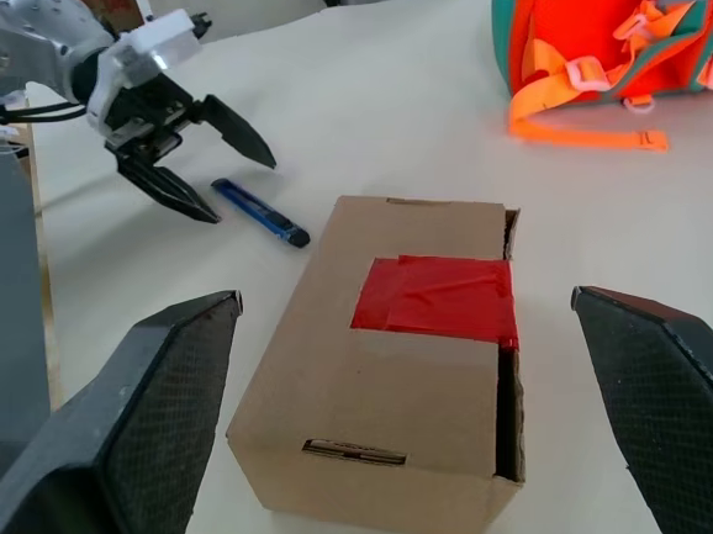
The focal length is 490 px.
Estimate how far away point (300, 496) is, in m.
0.175
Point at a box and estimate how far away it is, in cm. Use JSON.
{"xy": [387, 431], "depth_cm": 15.3}
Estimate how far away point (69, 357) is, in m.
0.260
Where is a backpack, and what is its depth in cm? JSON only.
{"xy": [626, 36], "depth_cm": 38.7}
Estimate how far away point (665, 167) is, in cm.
36.0
